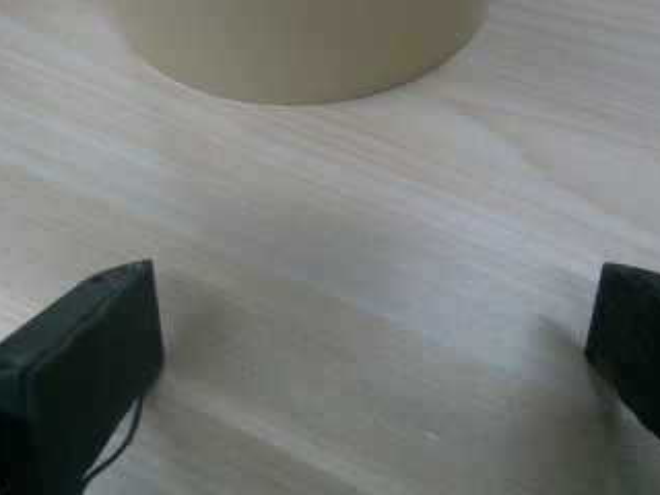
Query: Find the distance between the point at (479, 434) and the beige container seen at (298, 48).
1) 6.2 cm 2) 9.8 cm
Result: 2) 9.8 cm
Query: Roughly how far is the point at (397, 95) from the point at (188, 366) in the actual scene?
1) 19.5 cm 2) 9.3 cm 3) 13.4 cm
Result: 2) 9.3 cm
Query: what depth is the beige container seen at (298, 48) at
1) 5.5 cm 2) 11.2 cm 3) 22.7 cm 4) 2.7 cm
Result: 2) 11.2 cm
